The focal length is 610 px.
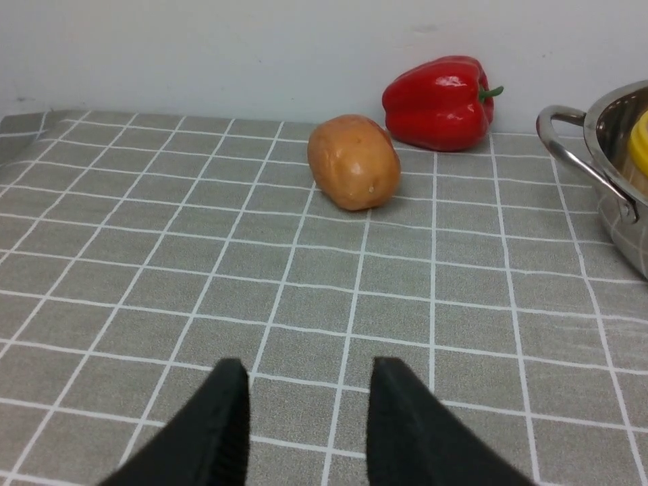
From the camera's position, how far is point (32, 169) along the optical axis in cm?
46.0

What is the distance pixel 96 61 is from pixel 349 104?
22.1cm

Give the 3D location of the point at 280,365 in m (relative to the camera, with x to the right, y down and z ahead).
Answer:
(-0.022, 0.063, 0.311)

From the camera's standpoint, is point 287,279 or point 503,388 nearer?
point 503,388

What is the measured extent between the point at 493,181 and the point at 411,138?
3.07 inches

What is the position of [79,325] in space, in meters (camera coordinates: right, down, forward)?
(-0.134, 0.045, 0.329)

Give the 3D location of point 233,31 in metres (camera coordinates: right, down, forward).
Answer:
(-0.074, -0.173, 0.498)

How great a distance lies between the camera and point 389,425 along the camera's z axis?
0.322 ft

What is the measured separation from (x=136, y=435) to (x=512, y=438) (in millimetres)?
171

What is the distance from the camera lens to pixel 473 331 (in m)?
0.336

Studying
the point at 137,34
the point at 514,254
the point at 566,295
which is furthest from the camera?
the point at 137,34

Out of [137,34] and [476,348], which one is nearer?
[476,348]

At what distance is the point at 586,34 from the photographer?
48.6cm

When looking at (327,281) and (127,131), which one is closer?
(327,281)

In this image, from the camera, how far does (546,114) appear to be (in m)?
0.384

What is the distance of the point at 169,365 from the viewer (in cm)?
30.8

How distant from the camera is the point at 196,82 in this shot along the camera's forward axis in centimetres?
52.7

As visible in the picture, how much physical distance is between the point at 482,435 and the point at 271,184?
0.243 meters

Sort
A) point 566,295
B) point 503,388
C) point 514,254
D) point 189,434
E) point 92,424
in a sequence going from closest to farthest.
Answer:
point 189,434
point 92,424
point 503,388
point 566,295
point 514,254

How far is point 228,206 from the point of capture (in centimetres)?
42.8

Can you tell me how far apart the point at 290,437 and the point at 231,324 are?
0.264 feet

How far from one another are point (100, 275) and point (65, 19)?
25.6 centimetres

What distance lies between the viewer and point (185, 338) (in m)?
0.324
